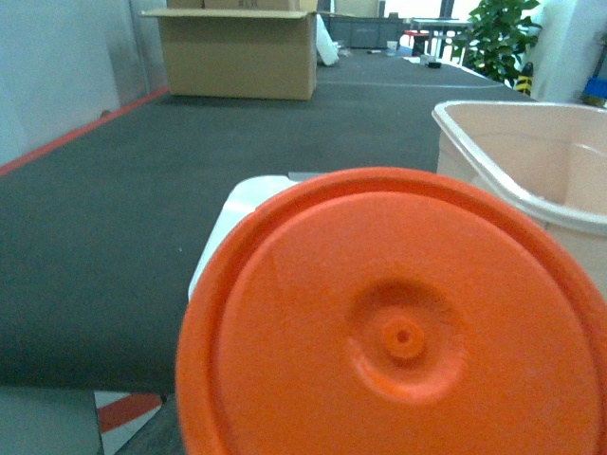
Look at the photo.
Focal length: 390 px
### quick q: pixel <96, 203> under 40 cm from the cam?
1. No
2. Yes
1.

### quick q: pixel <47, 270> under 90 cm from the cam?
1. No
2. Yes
2.

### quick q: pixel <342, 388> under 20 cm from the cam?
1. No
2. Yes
2.

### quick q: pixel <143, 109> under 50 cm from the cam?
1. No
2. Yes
1.

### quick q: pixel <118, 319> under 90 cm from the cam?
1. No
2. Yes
2.

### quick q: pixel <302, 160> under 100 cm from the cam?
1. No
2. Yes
2.

